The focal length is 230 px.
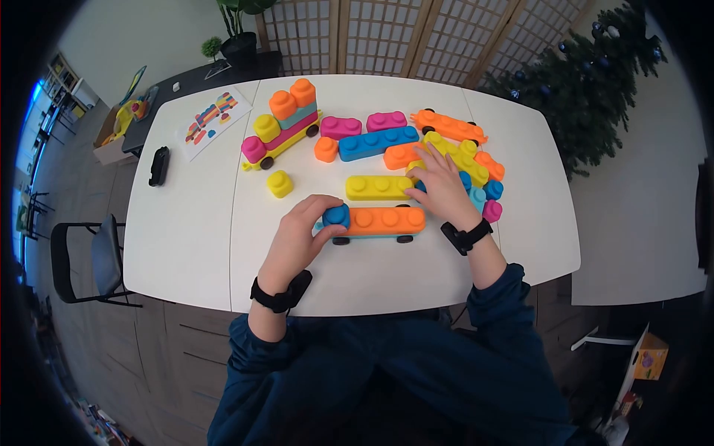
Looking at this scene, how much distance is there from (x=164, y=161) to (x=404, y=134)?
59.1cm

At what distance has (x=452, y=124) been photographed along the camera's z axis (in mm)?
495

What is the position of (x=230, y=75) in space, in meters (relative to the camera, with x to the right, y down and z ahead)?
(-0.665, -0.705, 0.840)

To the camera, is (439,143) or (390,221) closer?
(390,221)

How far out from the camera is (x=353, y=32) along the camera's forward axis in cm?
84.9

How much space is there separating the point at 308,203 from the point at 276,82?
17.39 inches

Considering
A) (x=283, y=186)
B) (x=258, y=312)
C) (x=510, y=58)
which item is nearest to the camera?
(x=258, y=312)

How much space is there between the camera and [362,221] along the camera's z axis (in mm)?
380

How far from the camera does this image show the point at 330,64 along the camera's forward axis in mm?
1049

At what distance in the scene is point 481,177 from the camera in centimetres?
46.6

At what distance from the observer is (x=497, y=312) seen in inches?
11.79

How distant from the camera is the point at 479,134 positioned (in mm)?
498

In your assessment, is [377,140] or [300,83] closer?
[300,83]

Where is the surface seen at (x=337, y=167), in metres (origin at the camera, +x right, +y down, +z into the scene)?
(-0.054, -0.102, 0.474)

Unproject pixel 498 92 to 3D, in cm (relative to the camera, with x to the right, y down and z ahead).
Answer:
(74.4, -68.3, 96.4)

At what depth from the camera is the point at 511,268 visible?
12.97 inches

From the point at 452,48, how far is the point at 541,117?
0.643m

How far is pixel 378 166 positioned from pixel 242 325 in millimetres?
408

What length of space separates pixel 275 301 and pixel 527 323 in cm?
40.8

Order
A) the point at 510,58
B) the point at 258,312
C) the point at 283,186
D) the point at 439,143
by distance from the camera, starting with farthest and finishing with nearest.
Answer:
the point at 510,58 → the point at 439,143 → the point at 283,186 → the point at 258,312

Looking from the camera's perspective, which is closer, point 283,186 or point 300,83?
point 300,83

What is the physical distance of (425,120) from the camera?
0.494 meters

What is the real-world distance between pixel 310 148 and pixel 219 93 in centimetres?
35.6
